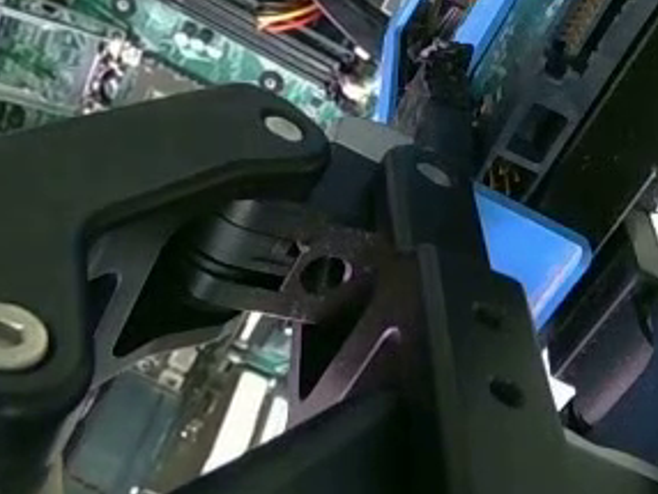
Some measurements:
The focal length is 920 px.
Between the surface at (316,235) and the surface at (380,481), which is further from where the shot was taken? surface at (316,235)
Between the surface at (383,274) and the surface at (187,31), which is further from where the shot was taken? surface at (187,31)
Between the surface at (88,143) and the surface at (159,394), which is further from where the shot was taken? surface at (159,394)
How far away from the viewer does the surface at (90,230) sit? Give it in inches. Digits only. 3.3
